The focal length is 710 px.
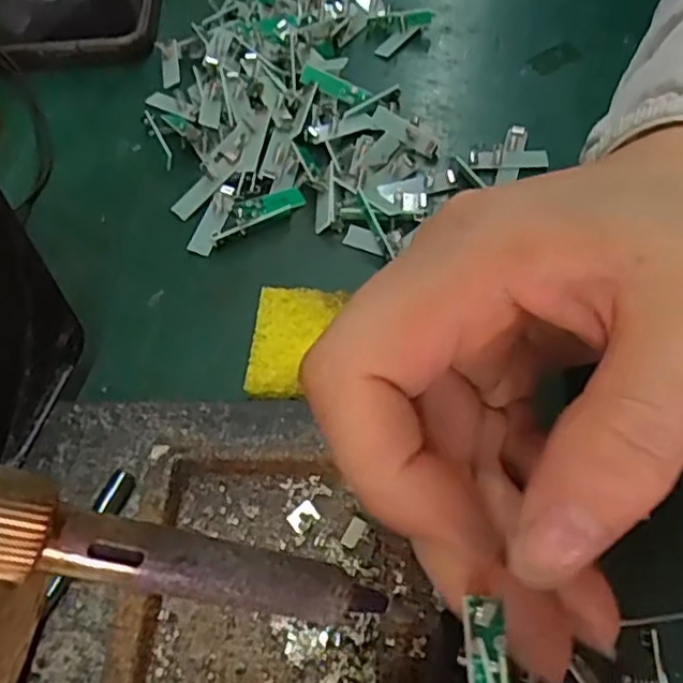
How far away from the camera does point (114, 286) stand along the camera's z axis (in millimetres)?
261

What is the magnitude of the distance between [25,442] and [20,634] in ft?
0.182

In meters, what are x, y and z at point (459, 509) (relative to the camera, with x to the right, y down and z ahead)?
(0.021, 0.029, 0.127)

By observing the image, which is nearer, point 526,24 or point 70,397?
point 70,397

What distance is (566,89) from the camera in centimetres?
30.6

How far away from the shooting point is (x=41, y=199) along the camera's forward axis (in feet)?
0.944

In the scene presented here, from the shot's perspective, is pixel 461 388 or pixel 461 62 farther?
pixel 461 62

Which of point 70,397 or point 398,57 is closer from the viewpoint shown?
point 70,397

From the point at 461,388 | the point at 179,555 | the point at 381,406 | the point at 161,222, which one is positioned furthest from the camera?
the point at 161,222

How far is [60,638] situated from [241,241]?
141 millimetres

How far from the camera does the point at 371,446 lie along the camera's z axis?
125mm

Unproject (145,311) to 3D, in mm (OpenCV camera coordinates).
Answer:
(-69, -11, 256)

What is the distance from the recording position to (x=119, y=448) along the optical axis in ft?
0.708

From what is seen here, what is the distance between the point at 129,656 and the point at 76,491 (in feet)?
0.159

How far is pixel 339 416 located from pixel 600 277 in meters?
0.056

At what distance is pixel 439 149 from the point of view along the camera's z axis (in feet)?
0.951

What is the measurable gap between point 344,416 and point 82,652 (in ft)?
0.359

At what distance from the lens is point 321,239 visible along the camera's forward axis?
0.885 ft

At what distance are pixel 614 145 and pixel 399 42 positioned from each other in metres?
0.181

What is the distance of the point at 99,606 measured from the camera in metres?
0.192

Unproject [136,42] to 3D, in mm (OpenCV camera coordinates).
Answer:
(-96, -140, 327)

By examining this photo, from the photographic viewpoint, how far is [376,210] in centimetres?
26.1

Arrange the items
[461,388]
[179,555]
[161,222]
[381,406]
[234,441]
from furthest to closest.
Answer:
[161,222] > [234,441] > [461,388] > [381,406] > [179,555]
